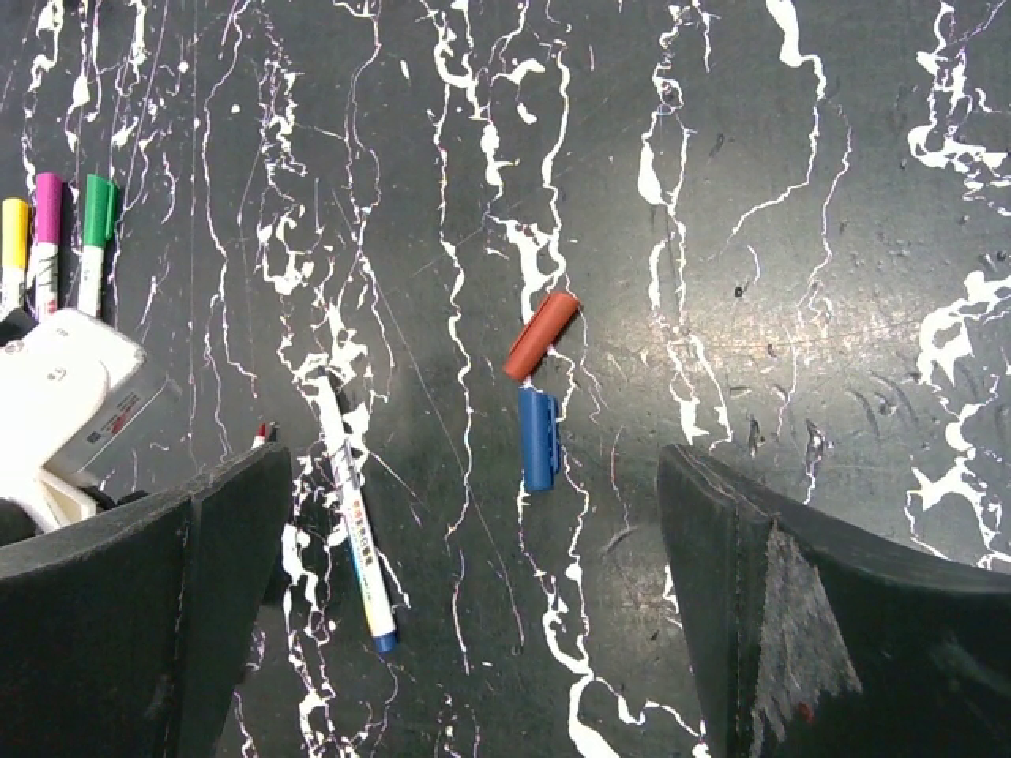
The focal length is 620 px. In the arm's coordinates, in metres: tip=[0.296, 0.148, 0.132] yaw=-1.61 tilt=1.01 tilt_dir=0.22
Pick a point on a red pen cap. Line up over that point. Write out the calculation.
Red pen cap: pixel (559, 307)
Where the gripper would land: (586, 447)
Gap right in the image: about -0.008 m
Gap up in the image: about 0.057 m
Image right, in the arm's axes = (cos(yaw), sin(yaw)) = (cos(-1.61), sin(-1.61)) = (-0.039, -0.999)
Image up, in the arm's axes = (-sin(yaw), cos(yaw)) = (0.999, -0.039)
Move = gap right * image right + gap up * image up = -0.008 * (-0.039, -0.999) + 0.057 * (0.999, -0.039) = (0.057, 0.006) m
Target = tip + move = (0.296, 0.148) + (0.057, 0.006) = (0.353, 0.154) m
Length of the move = sqrt(0.057^2 + 0.006^2) = 0.057 m
Lined up already (within 0.02 m)? 0.057 >= 0.02, so no
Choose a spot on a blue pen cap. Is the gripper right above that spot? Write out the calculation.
Blue pen cap: pixel (539, 406)
Where the gripper would land: (586, 447)
Gap right in the image: about -0.018 m
Gap up in the image: about 0.016 m
Image right, in the arm's axes = (cos(yaw), sin(yaw)) = (cos(-1.61), sin(-1.61)) = (-0.039, -0.999)
Image up, in the arm's axes = (-sin(yaw), cos(yaw)) = (0.999, -0.039)
Move = gap right * image right + gap up * image up = -0.018 * (-0.039, -0.999) + 0.016 * (0.999, -0.039) = (0.017, 0.017) m
Target = tip + move = (0.296, 0.148) + (0.017, 0.017) = (0.313, 0.165) m
Length of the move = sqrt(0.017^2 + 0.017^2) = 0.024 m
Lined up (within 0.02 m)? 0.024 >= 0.02, so no
